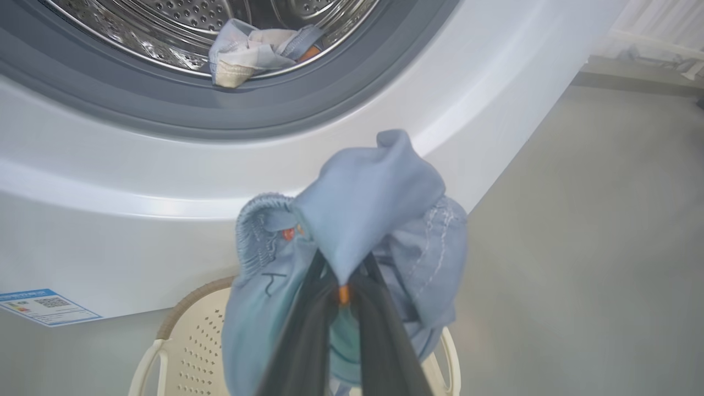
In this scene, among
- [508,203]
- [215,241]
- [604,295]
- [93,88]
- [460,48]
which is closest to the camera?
[93,88]

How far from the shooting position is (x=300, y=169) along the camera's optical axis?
26.2 cm

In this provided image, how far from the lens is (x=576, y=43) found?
209mm

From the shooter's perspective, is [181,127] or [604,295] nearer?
[181,127]

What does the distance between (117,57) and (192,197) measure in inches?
4.86

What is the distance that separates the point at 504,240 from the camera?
1.965 feet

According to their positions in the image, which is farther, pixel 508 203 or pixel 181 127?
pixel 508 203

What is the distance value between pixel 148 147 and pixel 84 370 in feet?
1.219

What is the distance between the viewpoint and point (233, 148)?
225 millimetres

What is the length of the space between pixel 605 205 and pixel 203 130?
0.974 m

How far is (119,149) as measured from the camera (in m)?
0.195

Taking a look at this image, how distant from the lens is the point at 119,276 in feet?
0.943

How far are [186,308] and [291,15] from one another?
1.573 feet

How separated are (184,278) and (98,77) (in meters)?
0.240

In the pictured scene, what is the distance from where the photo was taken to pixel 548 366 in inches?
17.24

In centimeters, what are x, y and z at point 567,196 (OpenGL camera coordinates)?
(58.7, 4.3, -73.0)

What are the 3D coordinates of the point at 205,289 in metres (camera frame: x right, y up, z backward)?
(-0.172, -0.088, -0.298)

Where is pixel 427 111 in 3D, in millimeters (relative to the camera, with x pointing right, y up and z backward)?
(66, 93, -246)

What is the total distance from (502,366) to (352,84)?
1.578 ft

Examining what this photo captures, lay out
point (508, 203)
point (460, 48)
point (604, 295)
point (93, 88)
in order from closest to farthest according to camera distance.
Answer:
1. point (93, 88)
2. point (460, 48)
3. point (604, 295)
4. point (508, 203)

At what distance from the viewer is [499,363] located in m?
0.430

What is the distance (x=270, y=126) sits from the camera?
222 mm
